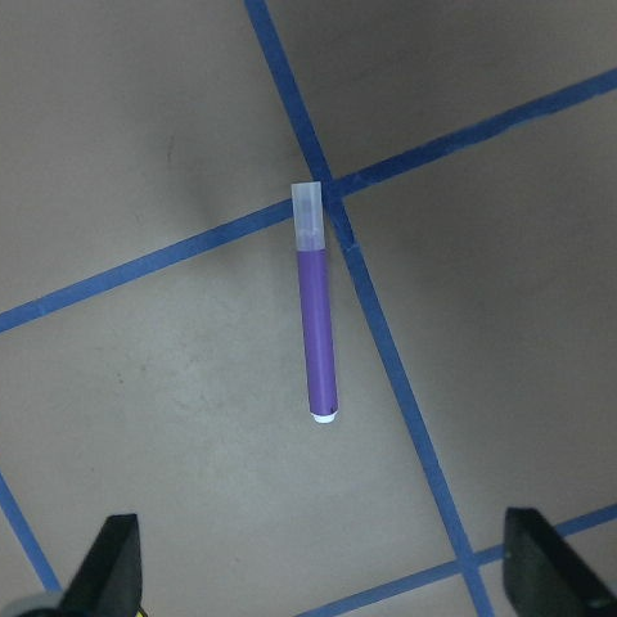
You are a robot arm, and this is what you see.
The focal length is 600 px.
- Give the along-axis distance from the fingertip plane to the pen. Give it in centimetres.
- 16.5 centimeters.
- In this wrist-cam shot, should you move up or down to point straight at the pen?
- Up.
